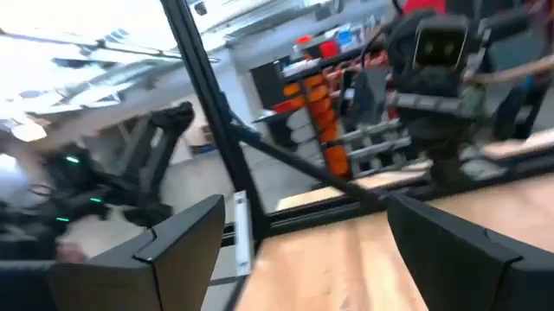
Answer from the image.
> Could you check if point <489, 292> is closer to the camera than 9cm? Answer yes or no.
yes
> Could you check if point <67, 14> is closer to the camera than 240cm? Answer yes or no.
no
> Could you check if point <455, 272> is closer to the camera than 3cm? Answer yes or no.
no
